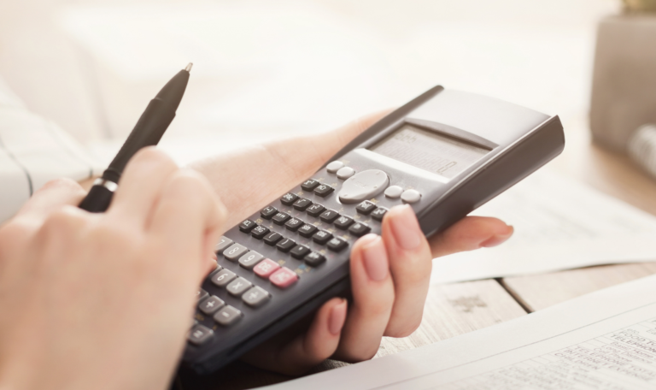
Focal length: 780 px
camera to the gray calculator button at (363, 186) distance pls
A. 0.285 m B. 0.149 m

A. 0.285 m

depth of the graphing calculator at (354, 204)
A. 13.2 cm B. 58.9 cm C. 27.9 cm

C. 27.9 cm

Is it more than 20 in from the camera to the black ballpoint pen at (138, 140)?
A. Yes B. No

B. No

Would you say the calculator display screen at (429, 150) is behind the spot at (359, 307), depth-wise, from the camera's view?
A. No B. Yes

B. Yes

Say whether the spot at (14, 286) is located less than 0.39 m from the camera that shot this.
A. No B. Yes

B. Yes

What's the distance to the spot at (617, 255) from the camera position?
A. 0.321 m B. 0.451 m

A. 0.321 m

